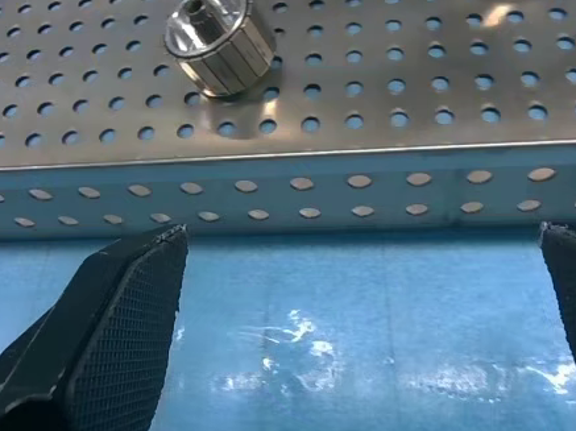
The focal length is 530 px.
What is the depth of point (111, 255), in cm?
8.1
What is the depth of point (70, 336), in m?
0.065
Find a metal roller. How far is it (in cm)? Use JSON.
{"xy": [219, 37], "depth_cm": 17.8}
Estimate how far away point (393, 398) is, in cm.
16.9
